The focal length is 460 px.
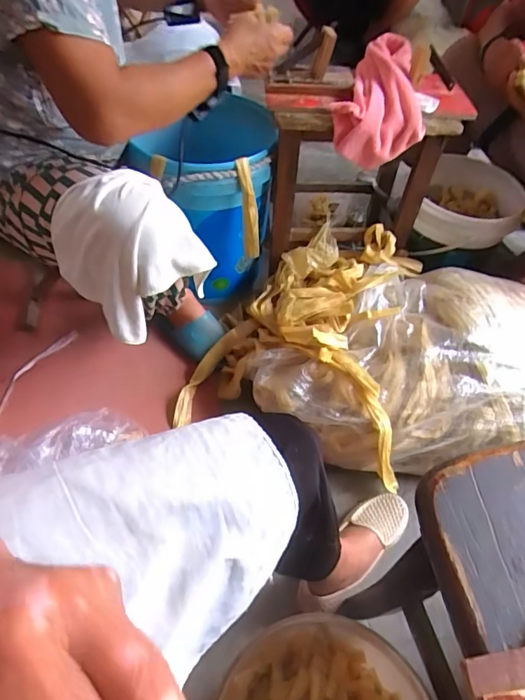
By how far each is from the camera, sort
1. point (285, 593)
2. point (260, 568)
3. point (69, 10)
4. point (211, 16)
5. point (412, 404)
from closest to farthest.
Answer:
1. point (260, 568)
2. point (69, 10)
3. point (285, 593)
4. point (412, 404)
5. point (211, 16)

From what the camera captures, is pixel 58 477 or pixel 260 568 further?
pixel 260 568

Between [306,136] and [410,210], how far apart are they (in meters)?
0.30

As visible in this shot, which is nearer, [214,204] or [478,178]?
[214,204]

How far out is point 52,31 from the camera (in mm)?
531

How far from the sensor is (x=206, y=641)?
1.312 feet

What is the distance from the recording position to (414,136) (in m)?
0.81

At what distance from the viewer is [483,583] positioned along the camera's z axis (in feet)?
1.20

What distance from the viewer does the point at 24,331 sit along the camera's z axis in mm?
1021

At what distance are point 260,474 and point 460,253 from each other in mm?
878

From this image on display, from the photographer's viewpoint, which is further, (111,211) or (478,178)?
(478,178)

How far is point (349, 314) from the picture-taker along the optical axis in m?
0.84

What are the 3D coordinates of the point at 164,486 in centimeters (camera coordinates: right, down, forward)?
(-7.2, 10.0, 33.7)

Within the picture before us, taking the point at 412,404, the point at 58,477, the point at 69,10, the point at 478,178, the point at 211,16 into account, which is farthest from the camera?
the point at 478,178

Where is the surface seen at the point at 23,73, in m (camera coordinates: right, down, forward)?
(-0.328, -0.379, 0.635)

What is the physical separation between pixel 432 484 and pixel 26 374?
0.85 m

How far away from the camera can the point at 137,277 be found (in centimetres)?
62.9

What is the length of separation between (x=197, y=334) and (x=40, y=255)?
0.34 m

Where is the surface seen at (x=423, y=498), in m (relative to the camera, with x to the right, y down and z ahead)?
(0.143, 0.132, 0.412)

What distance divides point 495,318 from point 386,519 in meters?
0.40

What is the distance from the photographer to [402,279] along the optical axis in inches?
38.09

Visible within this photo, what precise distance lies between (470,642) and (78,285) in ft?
2.17

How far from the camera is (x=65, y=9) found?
0.54m
